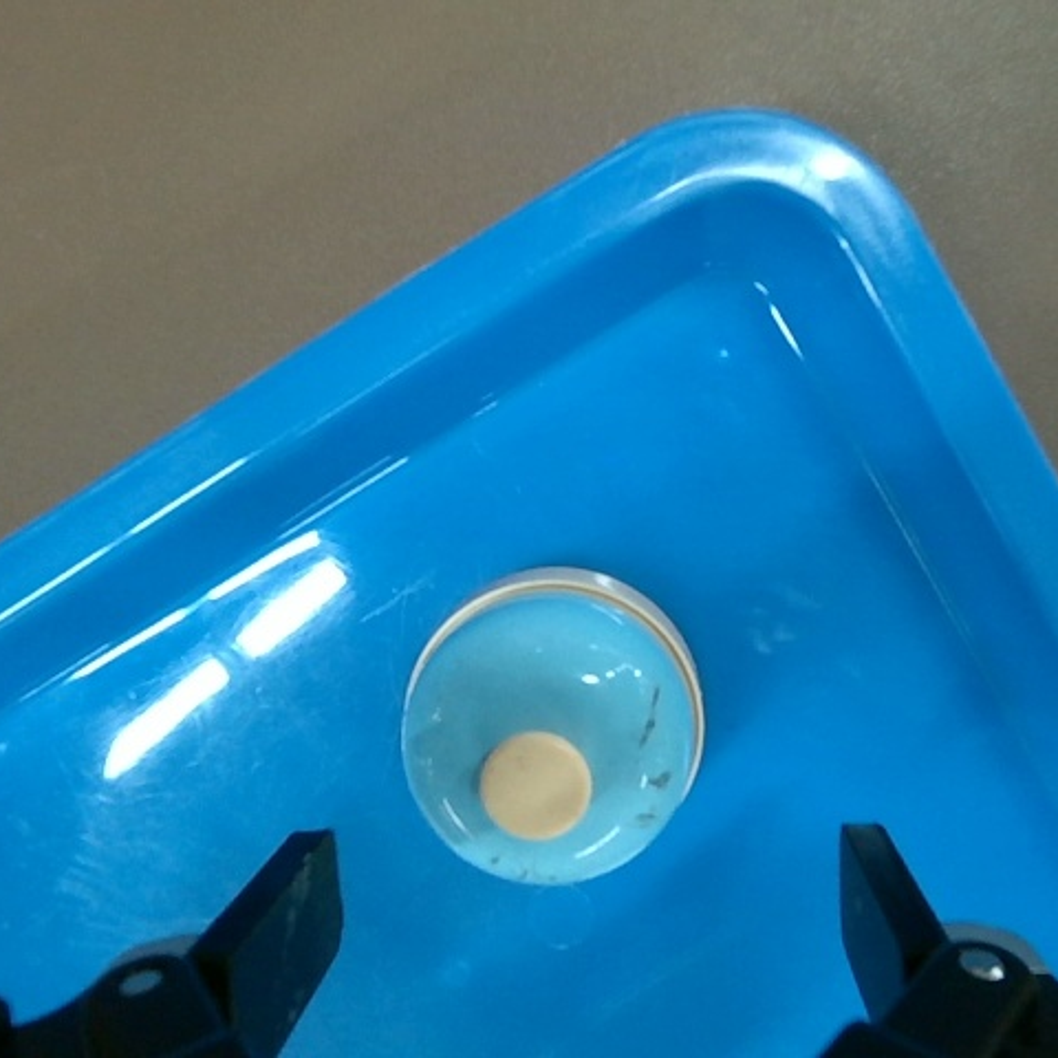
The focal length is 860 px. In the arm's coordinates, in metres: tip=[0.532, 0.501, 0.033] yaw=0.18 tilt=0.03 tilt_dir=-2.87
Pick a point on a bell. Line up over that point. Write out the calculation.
Bell: at (556, 724)
Going straight down, the gripper lands at: (587, 842)
Error right in the picture ≈ -0.005 m
Error up in the picture ≈ 0.024 m
Picture right, in the arm's axes = (cos(yaw), sin(yaw)) = (cos(0.18), sin(0.18)) = (0.984, 0.179)
Picture up, in the arm's axes = (-sin(yaw), cos(yaw)) = (-0.179, 0.984)
Move = error right * picture right + error up * picture up = -0.005 * (0.984, 0.179) + 0.024 * (-0.179, 0.984) = (-0.009, 0.023) m
New position = tip + move = (0.532, 0.501) + (-0.009, 0.023) = (0.523, 0.524) m
Distance to move = sqrt((-0.009)^2 + 0.023^2) = 0.025 m
Lined up before the move (within 0.02 m)? 0.025 >= 0.02, so no
